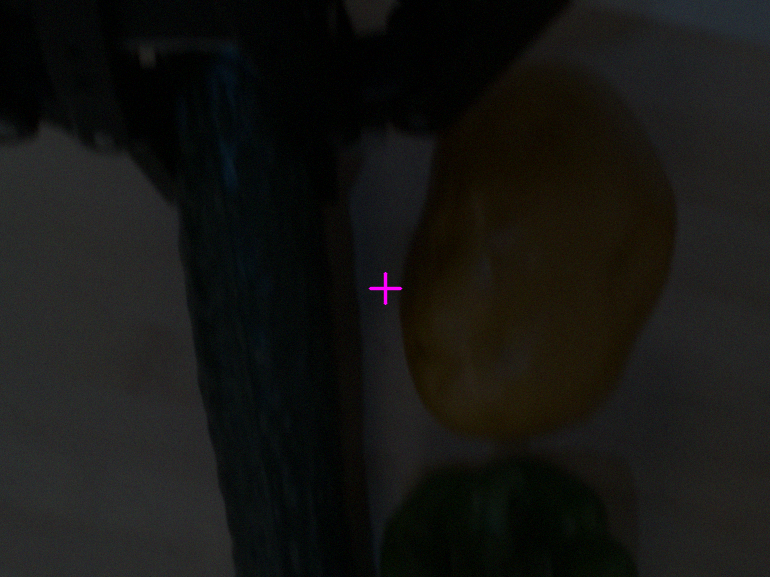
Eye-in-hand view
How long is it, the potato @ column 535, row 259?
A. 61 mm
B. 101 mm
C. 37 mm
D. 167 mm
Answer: B.
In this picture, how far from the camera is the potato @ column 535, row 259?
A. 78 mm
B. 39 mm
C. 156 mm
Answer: C.
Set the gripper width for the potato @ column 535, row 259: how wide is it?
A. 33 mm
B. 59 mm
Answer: B.
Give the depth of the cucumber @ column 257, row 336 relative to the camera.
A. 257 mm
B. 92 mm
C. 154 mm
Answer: C.
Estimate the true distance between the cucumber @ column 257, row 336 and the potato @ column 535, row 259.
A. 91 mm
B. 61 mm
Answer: B.
